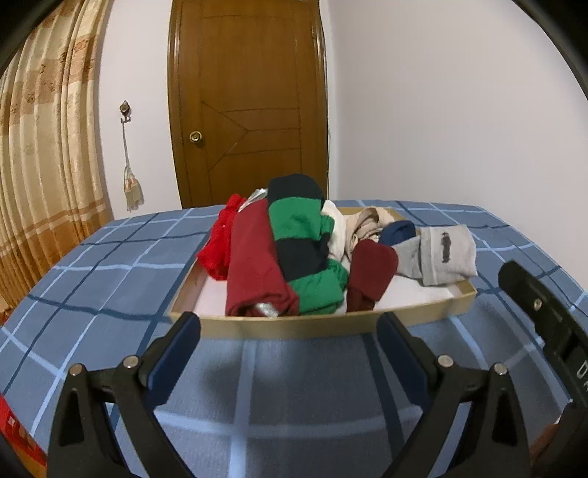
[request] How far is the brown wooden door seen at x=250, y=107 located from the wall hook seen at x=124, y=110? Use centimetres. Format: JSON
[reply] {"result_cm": 69.5}
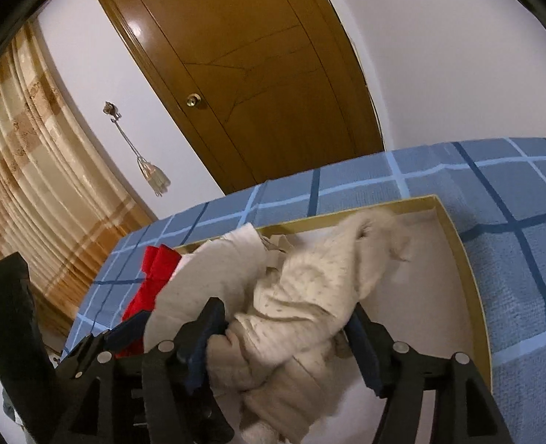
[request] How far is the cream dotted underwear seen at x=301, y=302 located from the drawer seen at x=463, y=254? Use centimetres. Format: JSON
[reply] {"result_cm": 11.5}
